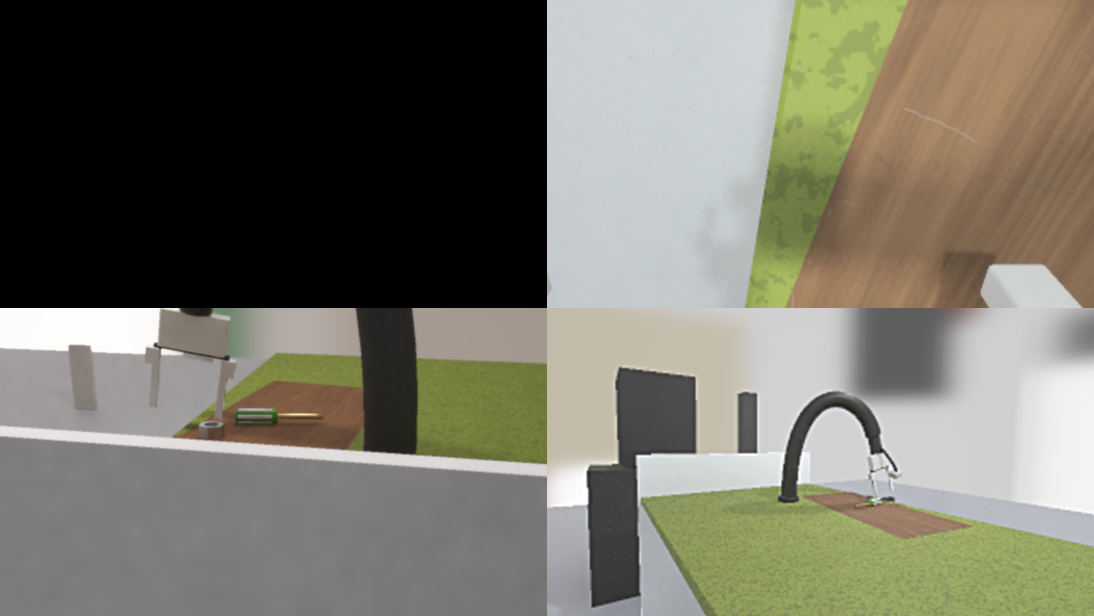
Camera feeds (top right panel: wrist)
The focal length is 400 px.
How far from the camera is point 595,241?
0.914 metres

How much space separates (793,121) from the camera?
4.38 inches

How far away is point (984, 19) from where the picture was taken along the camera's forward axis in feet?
0.335

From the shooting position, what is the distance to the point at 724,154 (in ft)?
2.738

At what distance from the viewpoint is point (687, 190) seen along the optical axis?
0.863m

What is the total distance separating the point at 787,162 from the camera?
115 millimetres
